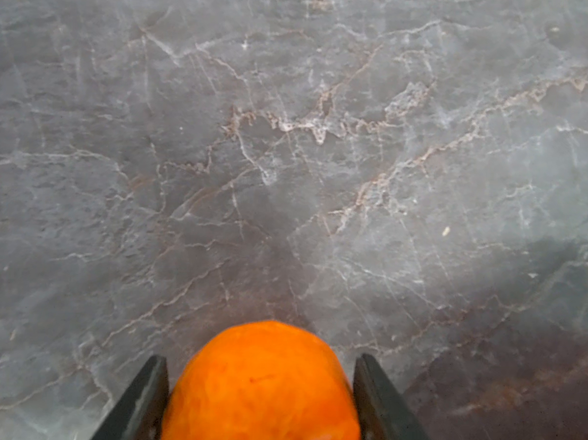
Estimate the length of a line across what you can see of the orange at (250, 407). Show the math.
Real size: about 4.8 cm
Edge pixels: (167, 407), (354, 407)
Size in the image = 354 - 167 = 187 px
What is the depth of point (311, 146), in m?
0.13
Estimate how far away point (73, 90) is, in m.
0.11
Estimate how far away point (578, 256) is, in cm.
14.6
